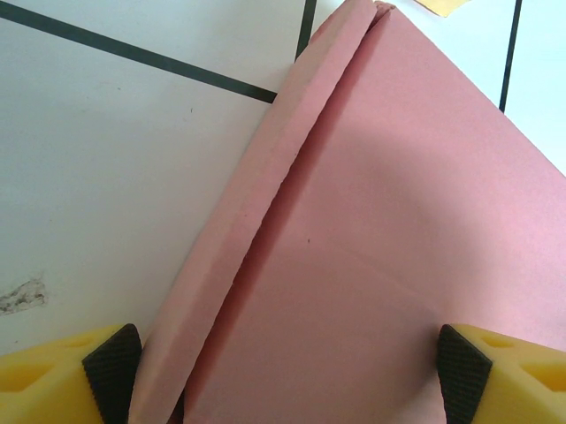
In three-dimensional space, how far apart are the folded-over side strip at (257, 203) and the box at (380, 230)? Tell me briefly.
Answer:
Close to 3.2 centimetres.
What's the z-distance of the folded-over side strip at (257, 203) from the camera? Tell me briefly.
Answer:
7.5 centimetres or so.
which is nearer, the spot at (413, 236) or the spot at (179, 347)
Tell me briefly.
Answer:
The spot at (179, 347) is closest.
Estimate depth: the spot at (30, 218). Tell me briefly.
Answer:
Somewhere near 8.9 centimetres.
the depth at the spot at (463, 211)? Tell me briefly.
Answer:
About 9.7 centimetres.
